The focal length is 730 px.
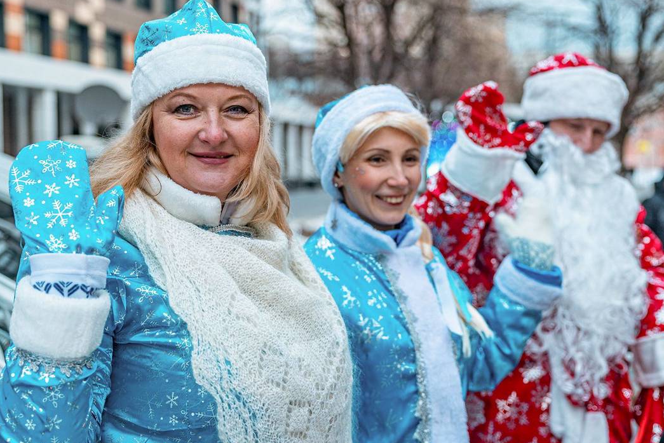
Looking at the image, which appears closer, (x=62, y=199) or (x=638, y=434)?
(x=62, y=199)

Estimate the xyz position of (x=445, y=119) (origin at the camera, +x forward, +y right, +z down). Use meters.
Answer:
(13.61, 2.13, -1.92)

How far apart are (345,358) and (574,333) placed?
117 cm

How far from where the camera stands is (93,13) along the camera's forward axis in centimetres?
2192

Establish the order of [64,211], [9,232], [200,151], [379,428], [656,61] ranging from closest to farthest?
1. [64,211]
2. [200,151]
3. [379,428]
4. [9,232]
5. [656,61]

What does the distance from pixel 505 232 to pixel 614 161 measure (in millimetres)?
663

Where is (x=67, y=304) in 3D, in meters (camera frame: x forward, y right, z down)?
(1.20, -0.43, 0.14)

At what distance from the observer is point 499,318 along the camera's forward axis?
2153 millimetres

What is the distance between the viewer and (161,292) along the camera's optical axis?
140 cm

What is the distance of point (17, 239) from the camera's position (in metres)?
3.87

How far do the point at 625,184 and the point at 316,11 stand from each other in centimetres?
681

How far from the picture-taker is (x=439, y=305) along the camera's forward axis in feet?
6.69

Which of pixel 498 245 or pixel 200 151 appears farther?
pixel 498 245

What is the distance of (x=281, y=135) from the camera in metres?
36.8

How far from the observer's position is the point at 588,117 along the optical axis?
104 inches

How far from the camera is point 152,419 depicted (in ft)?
4.55

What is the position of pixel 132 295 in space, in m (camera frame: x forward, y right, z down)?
(1.38, -0.38, 0.14)

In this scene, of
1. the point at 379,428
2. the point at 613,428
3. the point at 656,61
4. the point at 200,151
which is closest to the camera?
the point at 200,151

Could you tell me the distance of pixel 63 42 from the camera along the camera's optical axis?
20686 mm

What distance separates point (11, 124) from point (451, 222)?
65.2 ft

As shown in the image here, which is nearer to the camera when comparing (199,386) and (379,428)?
(199,386)

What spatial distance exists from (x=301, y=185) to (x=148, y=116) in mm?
34296

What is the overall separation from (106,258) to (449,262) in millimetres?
1497
